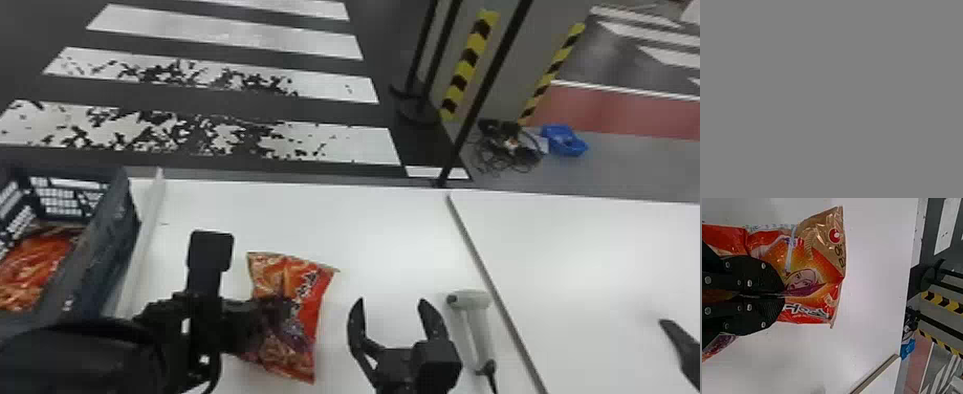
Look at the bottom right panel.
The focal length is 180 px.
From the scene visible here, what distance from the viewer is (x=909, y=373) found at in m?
3.395

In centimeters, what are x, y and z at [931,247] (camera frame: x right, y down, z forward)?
(116.4, -57.1, 201.4)

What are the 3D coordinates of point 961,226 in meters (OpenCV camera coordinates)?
(1.741, -0.941, 2.282)

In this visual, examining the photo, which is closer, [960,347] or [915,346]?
[960,347]

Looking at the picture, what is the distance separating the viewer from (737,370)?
28.4 cm

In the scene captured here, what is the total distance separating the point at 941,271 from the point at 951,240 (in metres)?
0.408

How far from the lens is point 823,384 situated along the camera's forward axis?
43.7 cm

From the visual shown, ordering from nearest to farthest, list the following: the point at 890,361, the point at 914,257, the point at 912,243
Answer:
the point at 912,243
the point at 890,361
the point at 914,257

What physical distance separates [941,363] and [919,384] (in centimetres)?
113.8

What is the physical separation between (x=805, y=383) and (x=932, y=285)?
242.0cm

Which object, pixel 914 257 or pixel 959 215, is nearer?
pixel 914 257

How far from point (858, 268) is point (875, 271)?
52 mm

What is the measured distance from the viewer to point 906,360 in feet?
9.793

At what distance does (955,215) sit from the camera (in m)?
2.058

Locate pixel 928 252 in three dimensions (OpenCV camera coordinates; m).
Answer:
(1.140, -0.515, 2.024)

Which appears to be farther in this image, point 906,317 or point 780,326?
point 906,317

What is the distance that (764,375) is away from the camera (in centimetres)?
32.0

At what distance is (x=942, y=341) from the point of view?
2.311 metres

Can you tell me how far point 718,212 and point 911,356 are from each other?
3.432 meters

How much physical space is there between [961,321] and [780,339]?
7.689 ft

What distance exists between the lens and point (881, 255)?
0.381 meters

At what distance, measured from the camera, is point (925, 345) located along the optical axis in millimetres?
3337

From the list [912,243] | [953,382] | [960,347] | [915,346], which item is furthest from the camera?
[953,382]
